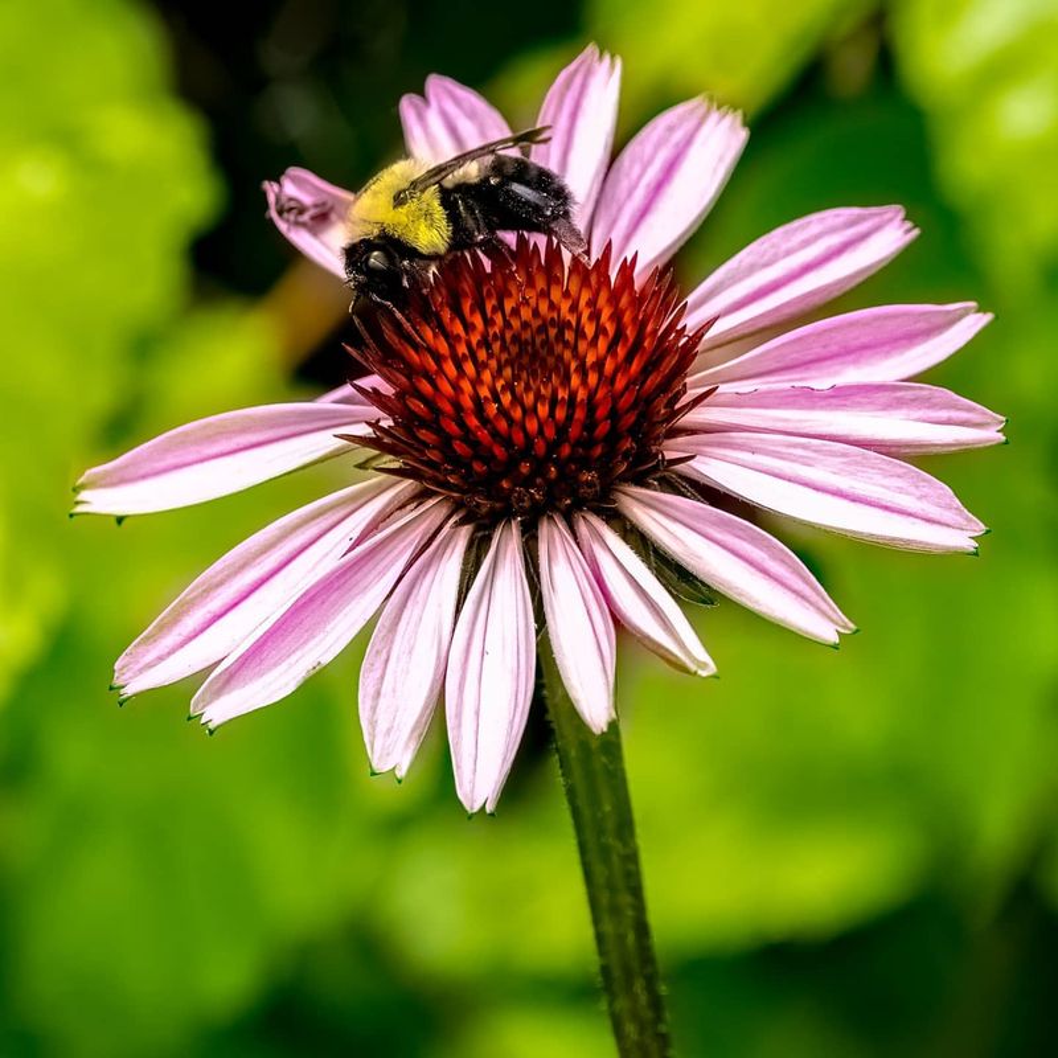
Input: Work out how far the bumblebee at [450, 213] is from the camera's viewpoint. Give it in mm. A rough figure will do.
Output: 216 millimeters
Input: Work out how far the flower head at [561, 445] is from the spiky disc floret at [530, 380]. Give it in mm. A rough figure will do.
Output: 9 millimeters
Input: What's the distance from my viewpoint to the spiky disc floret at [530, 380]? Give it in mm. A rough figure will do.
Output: 214 millimeters
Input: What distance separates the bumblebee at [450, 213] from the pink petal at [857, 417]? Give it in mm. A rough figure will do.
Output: 44 millimeters
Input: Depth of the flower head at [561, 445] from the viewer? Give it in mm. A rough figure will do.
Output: 208 millimeters
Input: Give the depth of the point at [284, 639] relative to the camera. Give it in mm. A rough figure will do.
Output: 196 millimeters
